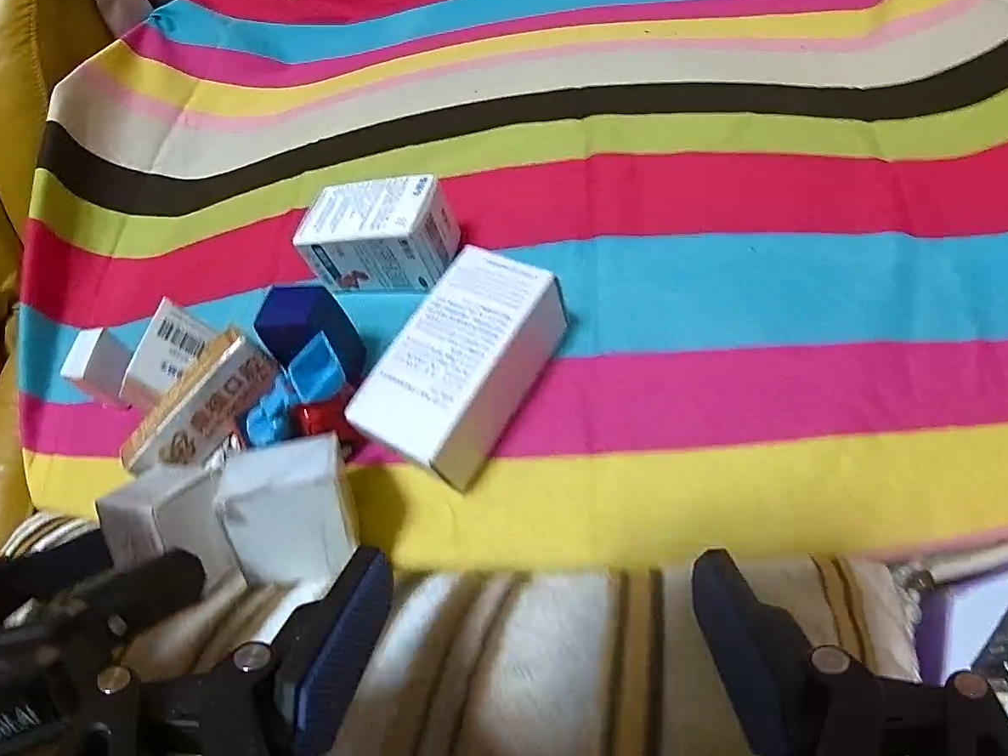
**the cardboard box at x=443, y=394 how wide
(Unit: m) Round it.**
0.05 m

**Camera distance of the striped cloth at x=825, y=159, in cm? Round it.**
24 cm

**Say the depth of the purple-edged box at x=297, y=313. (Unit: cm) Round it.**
18 cm

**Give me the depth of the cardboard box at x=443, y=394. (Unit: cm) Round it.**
17 cm

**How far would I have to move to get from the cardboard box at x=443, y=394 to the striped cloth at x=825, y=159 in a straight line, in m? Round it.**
0.24 m

